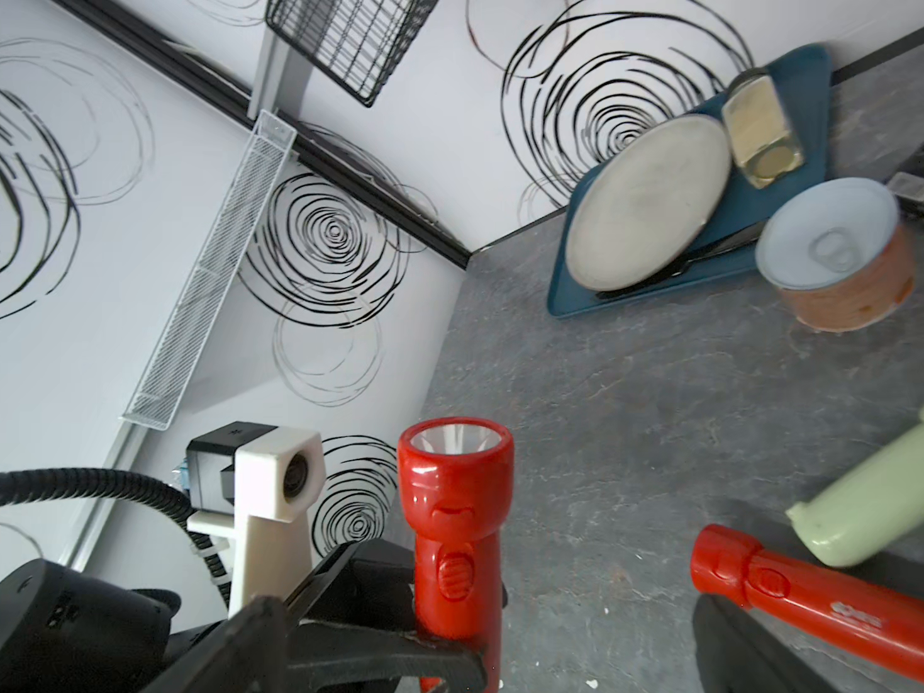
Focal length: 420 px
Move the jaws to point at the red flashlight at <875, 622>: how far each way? 19.2cm right, then 11.1cm down
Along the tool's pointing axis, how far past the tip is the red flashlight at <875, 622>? Approximately 7.7cm
